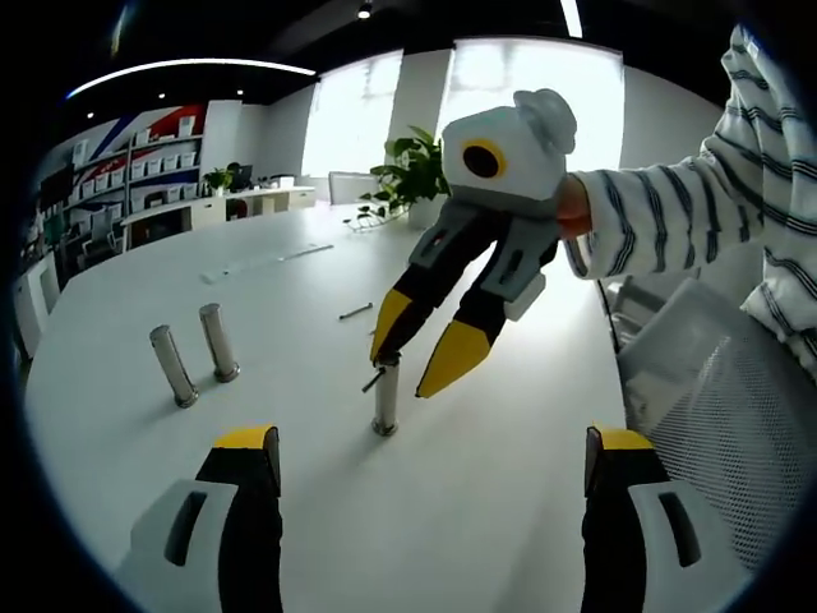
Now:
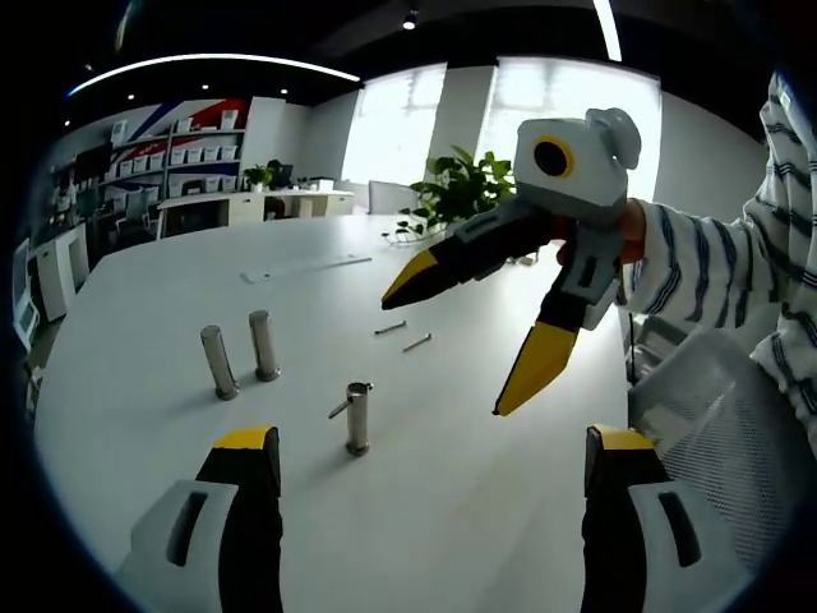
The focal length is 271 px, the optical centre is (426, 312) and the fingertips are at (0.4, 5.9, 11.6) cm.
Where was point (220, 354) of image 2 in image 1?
[173, 357]
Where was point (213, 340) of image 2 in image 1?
[163, 341]
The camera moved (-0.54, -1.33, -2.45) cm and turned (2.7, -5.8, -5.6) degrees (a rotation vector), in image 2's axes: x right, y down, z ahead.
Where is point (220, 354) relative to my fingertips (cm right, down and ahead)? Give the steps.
Match in image 1: (173, 357)
Lens distortion: too large to triangulate
Estimated depth ≈ 17.1 cm
Right of the camera ≈ -16.7 cm
Down from the camera ≈ 3.4 cm
Offset = (right, down, depth) − fingertips = (-16.7, 3.4, 17.1) − (0.4, 5.9, 11.6) = (-17.1, -2.5, 5.5) cm
Would closing now pinch that exact spot? no
